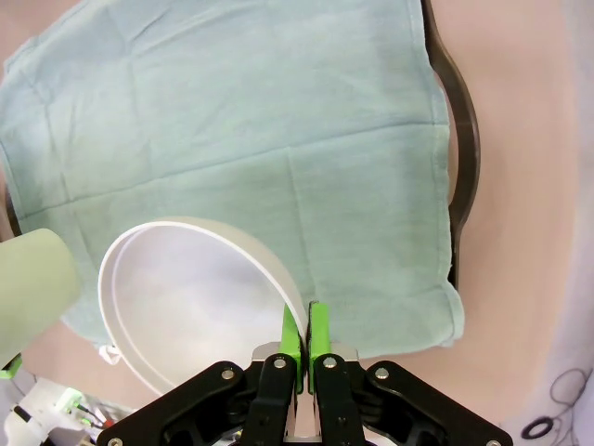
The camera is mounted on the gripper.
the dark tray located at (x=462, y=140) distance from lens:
165 millimetres.
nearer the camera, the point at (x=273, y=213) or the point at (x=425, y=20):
The point at (x=425, y=20).
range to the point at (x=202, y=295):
176 millimetres.
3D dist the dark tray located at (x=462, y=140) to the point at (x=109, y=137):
252 millimetres.
